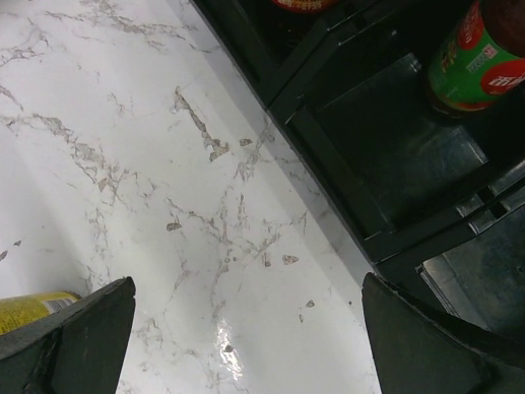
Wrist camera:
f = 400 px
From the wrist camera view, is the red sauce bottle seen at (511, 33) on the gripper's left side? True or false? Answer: False.
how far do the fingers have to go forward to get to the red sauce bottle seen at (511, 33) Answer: 0.119 meters.
